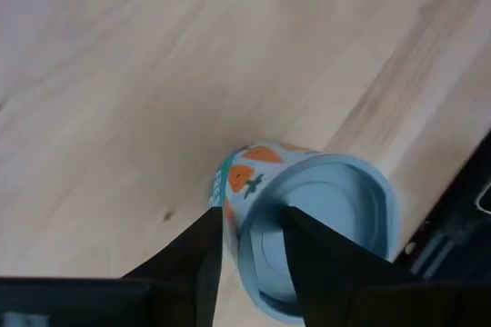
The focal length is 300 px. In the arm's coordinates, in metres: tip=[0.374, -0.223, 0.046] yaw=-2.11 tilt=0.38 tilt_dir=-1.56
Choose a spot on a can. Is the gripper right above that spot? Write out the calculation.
Can: at (273, 173)
Going straight down, the gripper lands at: (251, 217)
Error right in the picture ≈ 0.007 m
Error up in the picture ≈ 0.017 m
Picture right, in the arm's axes = (cos(yaw), sin(yaw)) = (cos(-2.11), sin(-2.11)) = (-0.513, -0.858)
Picture up, in the arm's axes = (-sin(yaw), cos(yaw)) = (0.858, -0.513)
Move = error right × picture right + error up × picture up = 0.007 × (-0.513, -0.858) + 0.017 × (0.858, -0.513) = (0.011, -0.015) m
Target = tip + move = (0.374, -0.223) + (0.011, -0.015) = (0.385, -0.238) m
Length of the move = √(0.011² + (-0.015)²) = 0.019 m
Lined up (within 0.02 m)? 0.019 < 0.02, so yes
